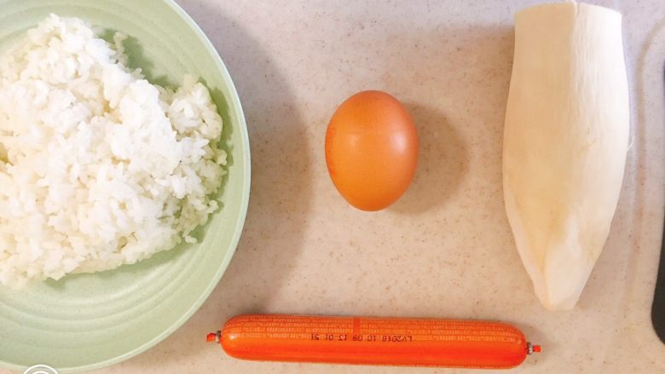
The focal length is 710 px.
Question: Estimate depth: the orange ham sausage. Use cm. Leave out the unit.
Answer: 34.6

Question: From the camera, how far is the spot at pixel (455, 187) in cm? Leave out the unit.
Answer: 35.4

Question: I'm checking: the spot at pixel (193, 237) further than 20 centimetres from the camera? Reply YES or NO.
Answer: YES.

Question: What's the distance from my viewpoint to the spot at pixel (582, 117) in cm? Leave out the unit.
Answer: 32.5

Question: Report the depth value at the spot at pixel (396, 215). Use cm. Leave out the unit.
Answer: 35.5

